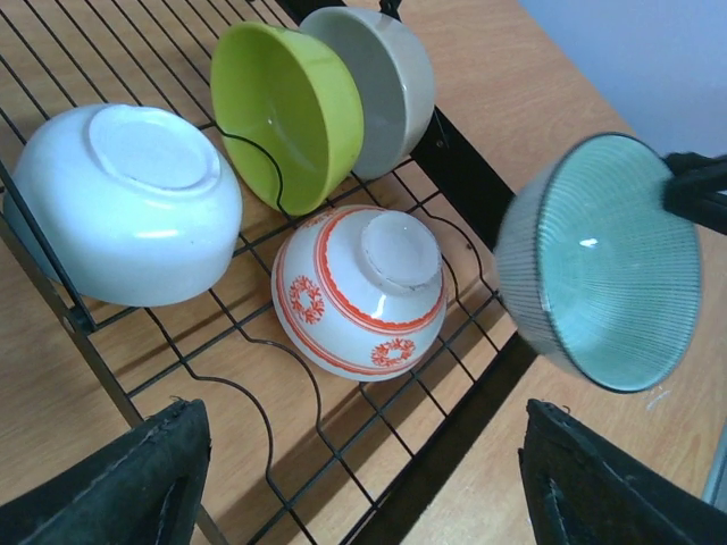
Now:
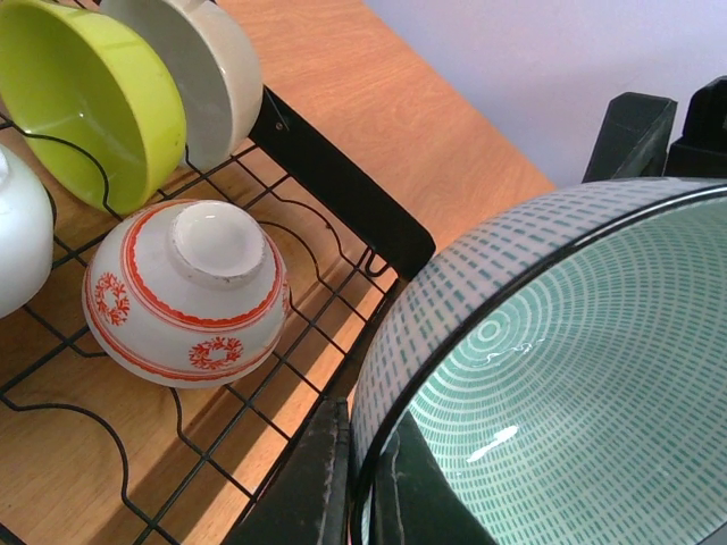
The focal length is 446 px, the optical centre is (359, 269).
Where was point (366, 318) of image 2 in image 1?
[498, 347]
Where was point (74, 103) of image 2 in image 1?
[266, 111]
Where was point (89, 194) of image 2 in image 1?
[266, 193]
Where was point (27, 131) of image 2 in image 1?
[226, 131]
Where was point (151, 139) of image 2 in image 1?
[335, 152]
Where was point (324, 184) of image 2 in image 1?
[475, 205]
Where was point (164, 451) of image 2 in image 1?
[298, 439]
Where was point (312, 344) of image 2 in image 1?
[441, 364]
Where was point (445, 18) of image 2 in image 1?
[619, 33]
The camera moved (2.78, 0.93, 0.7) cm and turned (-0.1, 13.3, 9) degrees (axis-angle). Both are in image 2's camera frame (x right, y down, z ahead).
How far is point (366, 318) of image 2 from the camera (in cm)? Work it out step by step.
In image 1: (498, 347)
Lens distortion: small
Without the rotation = (498, 347) rotated by (0.1, -13.3, -9) degrees = (400, 329)
Shift in x = 400 − 366 = 34 px
Pixels from centre = 400 − 359 = 41 px
Depth = (focal length × move right − pixels from centre × move ahead) ÷ shift = (446 × 2.78 − 41 × 0.7) ÷ 34 = (1239.88 − 28.7) ÷ 34 = 1211.18 ÷ 34 = 35.6 cm
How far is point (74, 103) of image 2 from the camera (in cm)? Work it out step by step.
In image 1: (266, 111)
Lens distortion: small
Without the rotation = (266, 111) rotated by (0.1, -13.3, -9) degrees = (124, 123)
Shift in x = 124 − 74 = 50 px
Pixels from centre = 124 − 359 = -235 px
Depth = (focal length × move right − pixels from centre × move ahead) ÷ shift = (446 × 2.78 − (-235) × 0.7) ÷ 50 = (1239.88 − (-164.5)) ÷ 50 = 1404.38 ÷ 50 = 28.1 cm
